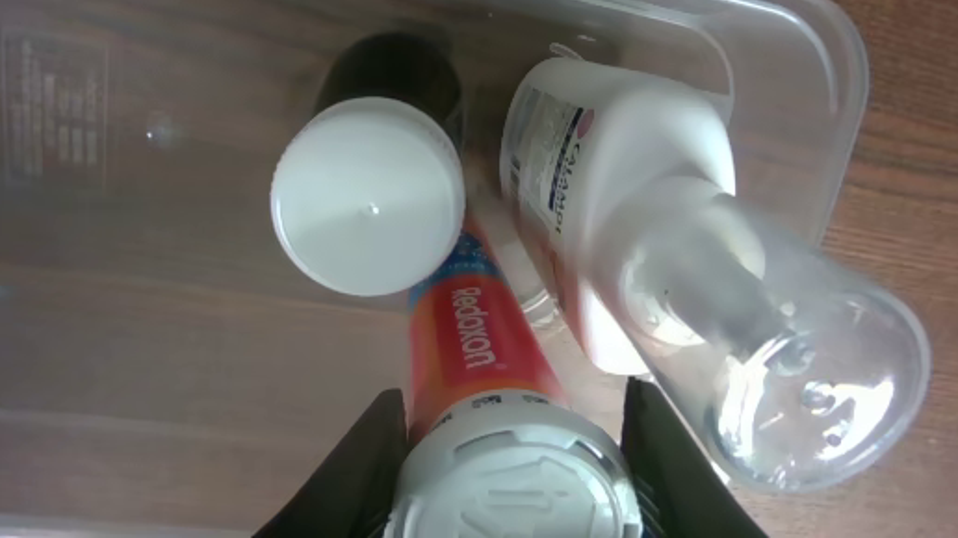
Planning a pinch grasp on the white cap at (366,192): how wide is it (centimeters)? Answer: roughly 2.9 cm
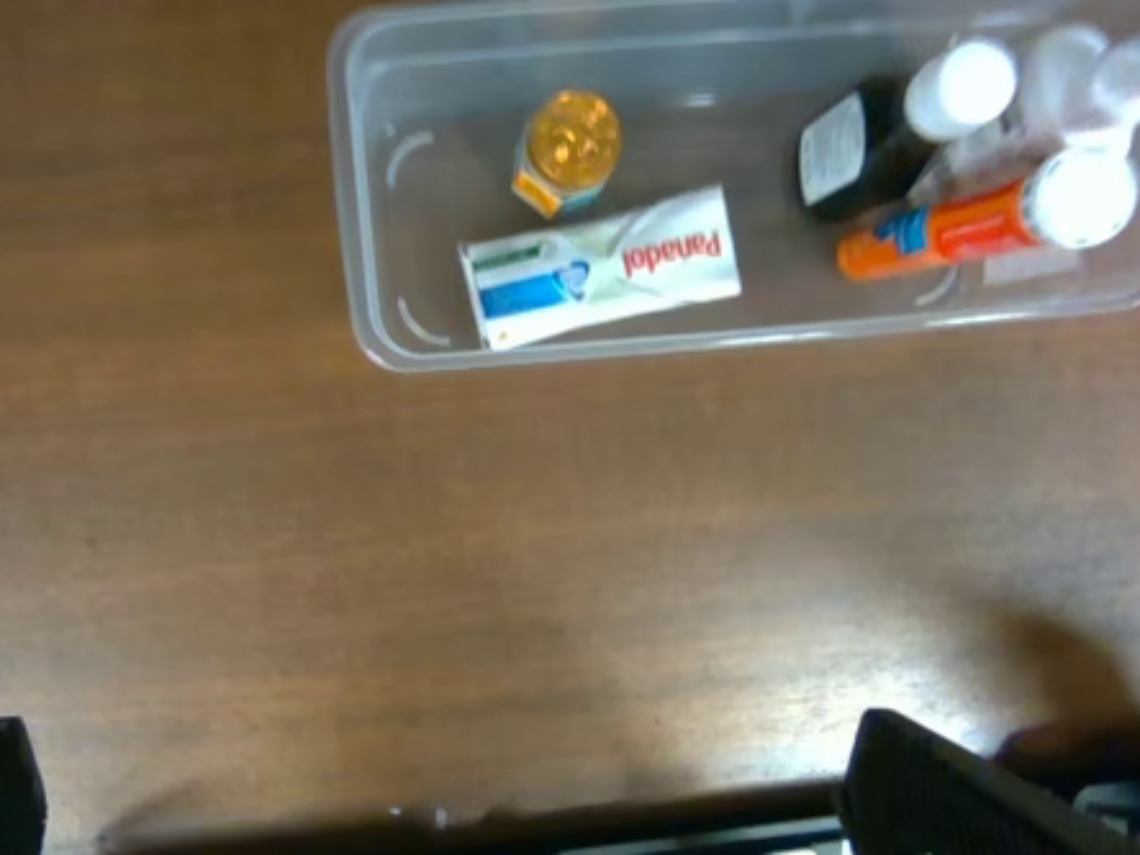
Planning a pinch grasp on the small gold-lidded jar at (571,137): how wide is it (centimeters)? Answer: roughly 3.8 cm
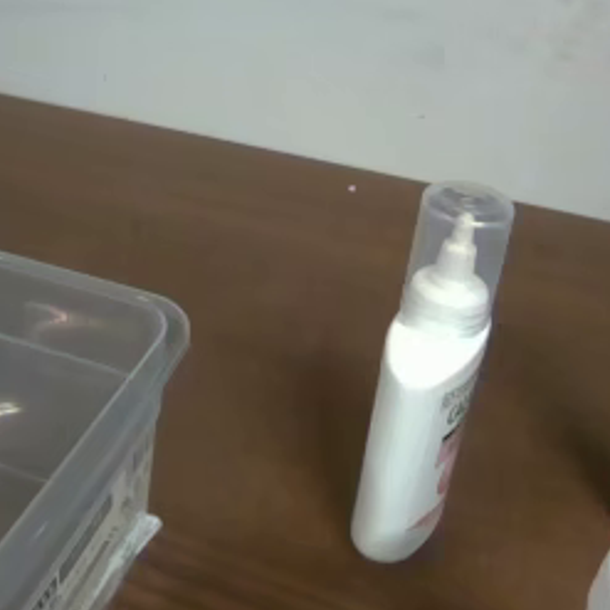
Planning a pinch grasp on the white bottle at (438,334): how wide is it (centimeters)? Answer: roughly 3.2 cm
